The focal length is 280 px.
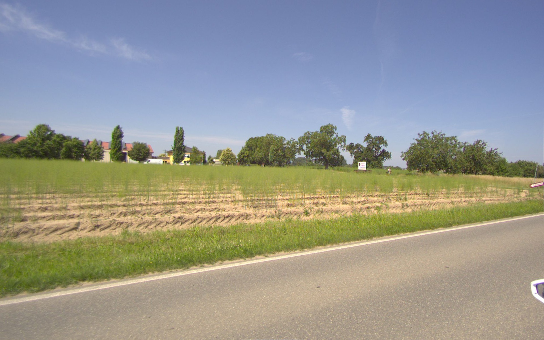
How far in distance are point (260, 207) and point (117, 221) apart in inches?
178

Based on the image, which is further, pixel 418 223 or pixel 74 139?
pixel 74 139

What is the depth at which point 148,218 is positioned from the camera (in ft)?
26.0

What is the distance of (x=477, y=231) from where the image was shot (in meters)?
7.27

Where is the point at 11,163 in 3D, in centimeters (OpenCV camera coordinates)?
(-1898, -58, 2020)

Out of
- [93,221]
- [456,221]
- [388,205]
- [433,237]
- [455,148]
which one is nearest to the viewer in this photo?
[433,237]

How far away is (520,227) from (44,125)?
3574 inches

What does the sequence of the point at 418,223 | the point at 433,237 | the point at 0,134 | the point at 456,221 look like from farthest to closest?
the point at 0,134 > the point at 456,221 > the point at 418,223 > the point at 433,237

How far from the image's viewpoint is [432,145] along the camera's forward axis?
53105mm

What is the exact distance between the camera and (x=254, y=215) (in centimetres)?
958

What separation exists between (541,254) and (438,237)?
5.71 ft

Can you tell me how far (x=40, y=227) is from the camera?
22.2 ft

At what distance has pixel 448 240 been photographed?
20.7 feet

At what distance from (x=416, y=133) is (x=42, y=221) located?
57.0m

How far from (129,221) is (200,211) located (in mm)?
2020

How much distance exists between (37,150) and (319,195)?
80.1m

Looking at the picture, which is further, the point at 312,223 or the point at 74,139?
the point at 74,139

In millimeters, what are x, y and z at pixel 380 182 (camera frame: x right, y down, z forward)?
(6900, 646, 18080)

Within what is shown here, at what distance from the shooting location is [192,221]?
28.1 ft

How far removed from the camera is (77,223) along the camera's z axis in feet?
23.6

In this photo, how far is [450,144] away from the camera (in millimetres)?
51474

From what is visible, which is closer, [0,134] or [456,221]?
[456,221]

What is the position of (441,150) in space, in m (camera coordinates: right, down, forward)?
(29.77, -3.75, 49.63)
